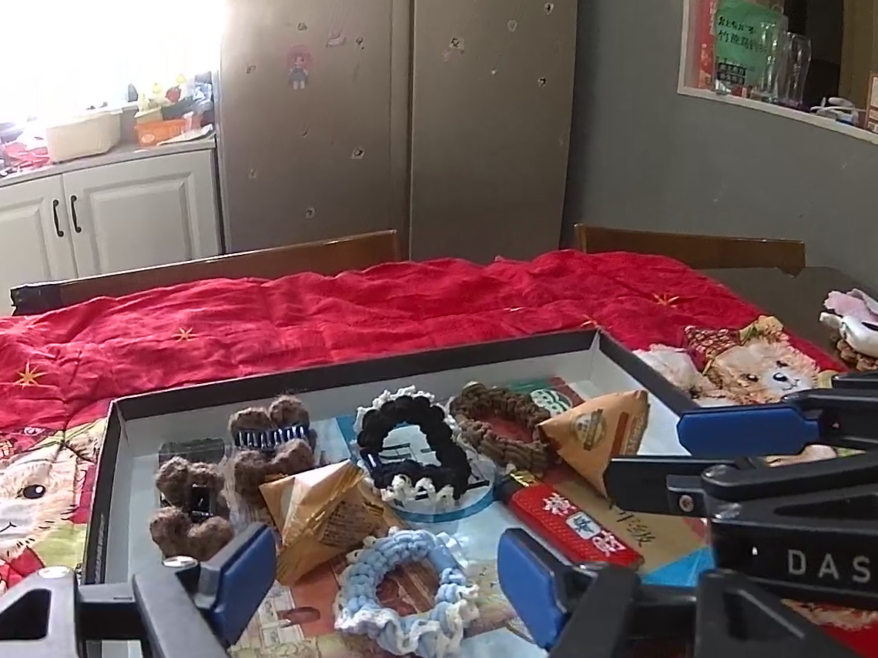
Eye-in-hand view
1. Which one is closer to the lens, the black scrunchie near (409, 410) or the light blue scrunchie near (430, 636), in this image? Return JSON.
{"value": "light blue scrunchie"}
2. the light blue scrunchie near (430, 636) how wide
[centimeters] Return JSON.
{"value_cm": 5.5}
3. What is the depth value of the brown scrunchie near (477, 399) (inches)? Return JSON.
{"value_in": 13.2}
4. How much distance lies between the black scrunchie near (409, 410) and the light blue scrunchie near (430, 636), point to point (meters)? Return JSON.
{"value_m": 0.130}
